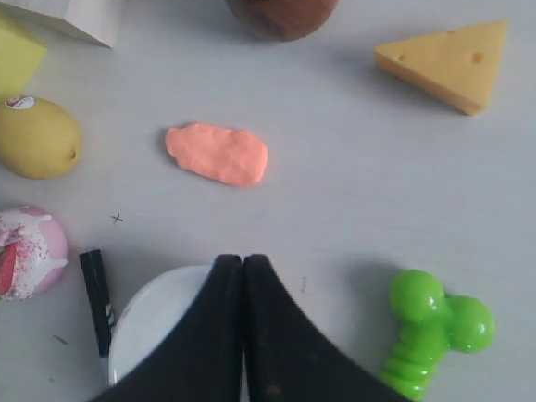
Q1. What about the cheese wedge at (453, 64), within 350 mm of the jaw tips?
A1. yes

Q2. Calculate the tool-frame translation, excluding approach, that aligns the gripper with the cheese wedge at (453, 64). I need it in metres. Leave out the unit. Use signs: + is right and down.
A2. 0.121, -0.034

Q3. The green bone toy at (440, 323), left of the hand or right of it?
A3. right

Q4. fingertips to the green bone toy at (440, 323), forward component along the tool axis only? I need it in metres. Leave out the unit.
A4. 0.109

